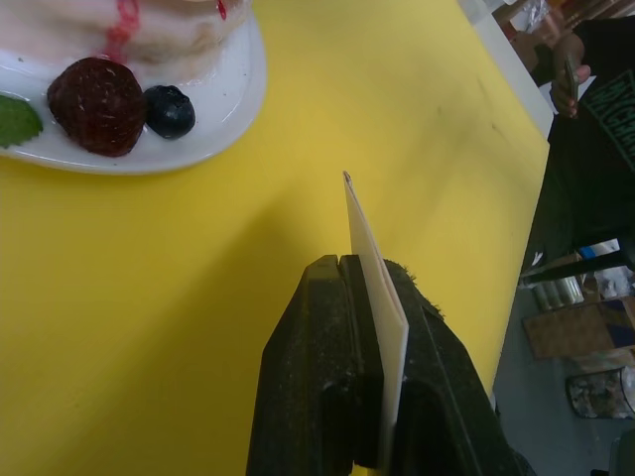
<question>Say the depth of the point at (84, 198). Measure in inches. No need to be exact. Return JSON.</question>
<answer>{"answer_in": 4}</answer>
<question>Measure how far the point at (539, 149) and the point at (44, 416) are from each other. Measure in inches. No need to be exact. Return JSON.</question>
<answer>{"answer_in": 16}</answer>
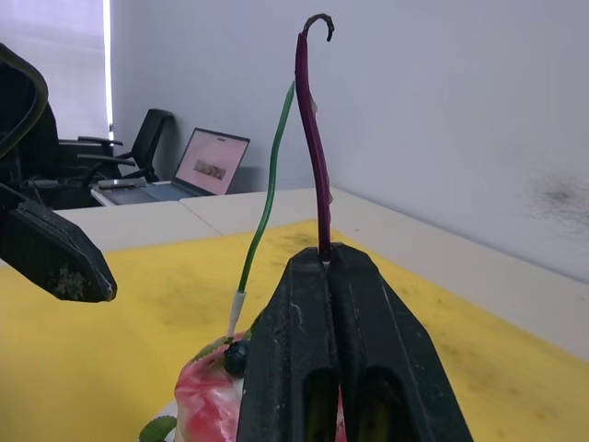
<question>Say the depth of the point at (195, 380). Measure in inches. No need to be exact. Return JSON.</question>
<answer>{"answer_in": 6}</answer>
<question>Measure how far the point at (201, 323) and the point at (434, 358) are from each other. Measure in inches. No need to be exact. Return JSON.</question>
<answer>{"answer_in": 10}</answer>
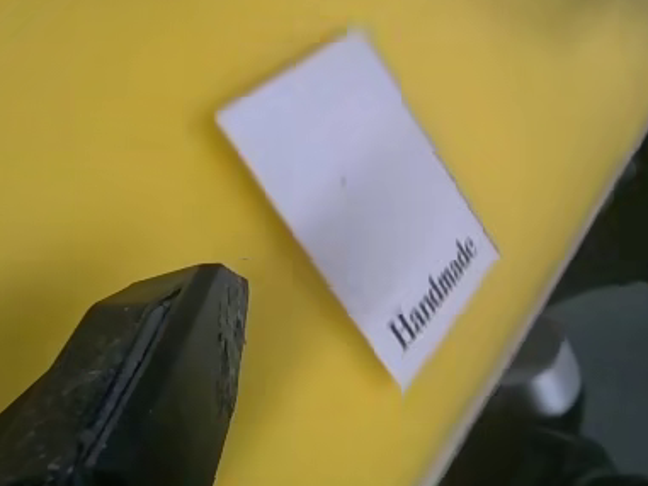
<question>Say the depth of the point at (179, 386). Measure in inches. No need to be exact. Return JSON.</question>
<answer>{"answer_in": 3}</answer>
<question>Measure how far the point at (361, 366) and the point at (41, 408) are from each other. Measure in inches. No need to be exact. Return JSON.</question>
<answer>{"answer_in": 5}</answer>
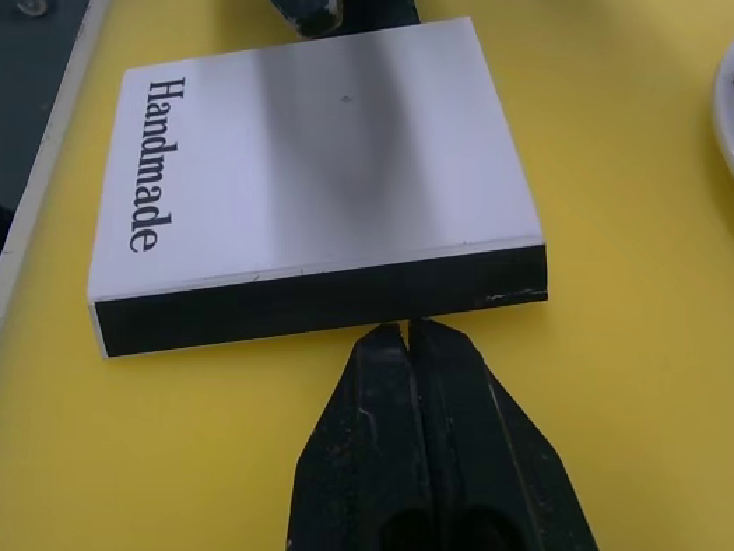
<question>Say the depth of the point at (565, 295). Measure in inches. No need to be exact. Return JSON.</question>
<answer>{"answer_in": 4}</answer>
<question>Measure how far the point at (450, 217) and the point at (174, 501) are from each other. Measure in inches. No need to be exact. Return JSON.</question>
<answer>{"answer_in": 3}</answer>
